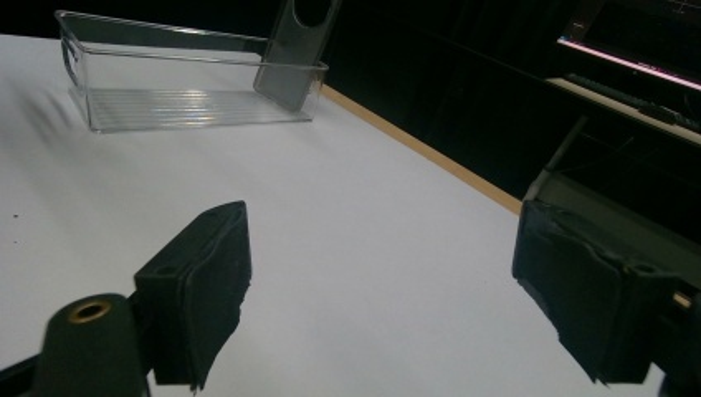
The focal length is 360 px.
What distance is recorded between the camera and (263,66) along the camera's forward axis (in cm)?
38.5

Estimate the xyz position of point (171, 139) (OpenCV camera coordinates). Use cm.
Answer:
(-17.1, -5.6, 34.2)

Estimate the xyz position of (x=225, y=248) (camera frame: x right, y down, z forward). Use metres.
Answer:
(-0.027, 0.011, 0.079)

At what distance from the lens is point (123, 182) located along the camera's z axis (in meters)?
0.27

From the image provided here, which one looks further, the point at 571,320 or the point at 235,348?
the point at 235,348

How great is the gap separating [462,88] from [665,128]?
0.73 m

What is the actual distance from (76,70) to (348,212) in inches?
10.31

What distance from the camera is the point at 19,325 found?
0.17m

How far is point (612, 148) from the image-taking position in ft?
5.30

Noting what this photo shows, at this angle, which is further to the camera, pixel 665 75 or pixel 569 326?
pixel 665 75

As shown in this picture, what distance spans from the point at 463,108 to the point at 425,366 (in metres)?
1.70

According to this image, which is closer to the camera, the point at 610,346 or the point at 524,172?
the point at 610,346

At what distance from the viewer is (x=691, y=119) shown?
124.2 cm

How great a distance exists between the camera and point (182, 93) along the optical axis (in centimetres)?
35.0

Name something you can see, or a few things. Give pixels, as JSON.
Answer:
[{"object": "clear tray", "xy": [190, 88]}]

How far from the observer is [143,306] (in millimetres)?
64

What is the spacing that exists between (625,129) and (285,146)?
37.49 inches

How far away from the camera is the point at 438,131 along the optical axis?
164.7cm
